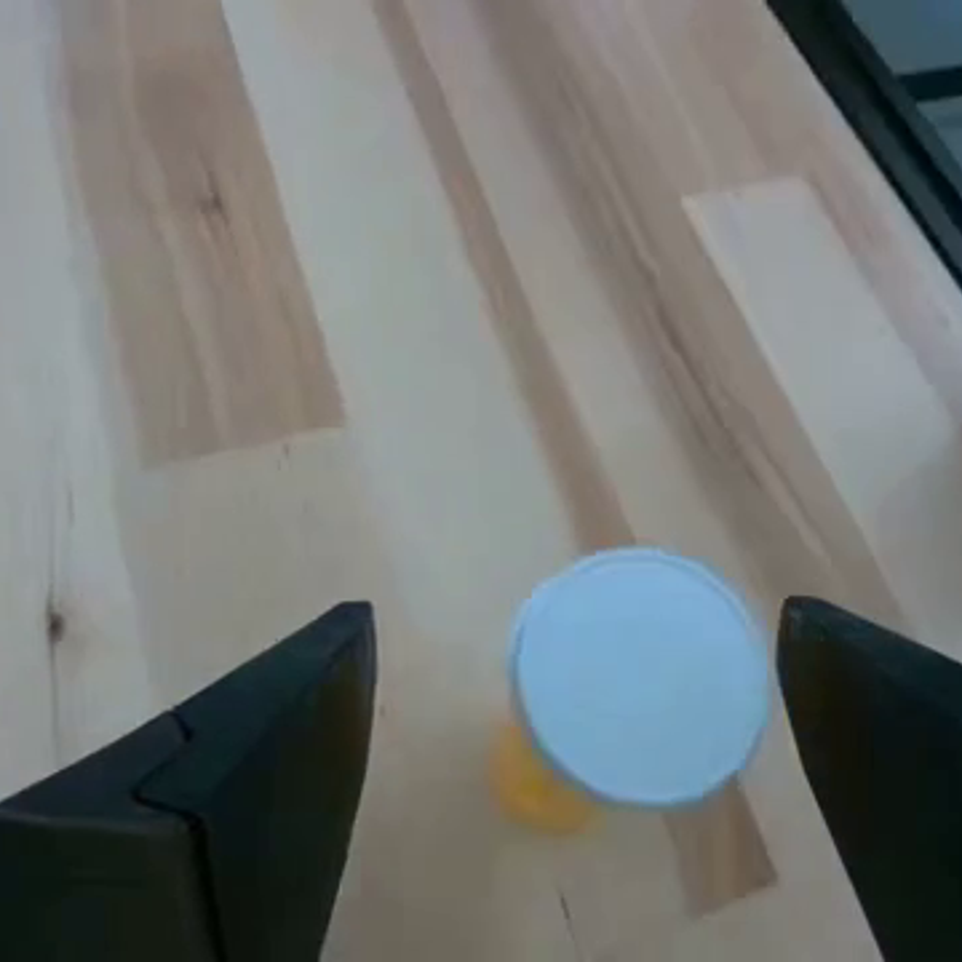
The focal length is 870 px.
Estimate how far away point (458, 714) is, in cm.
14.3
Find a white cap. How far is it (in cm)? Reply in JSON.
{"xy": [639, 650], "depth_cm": 8.8}
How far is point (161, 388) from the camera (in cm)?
16.4
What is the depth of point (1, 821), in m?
0.040
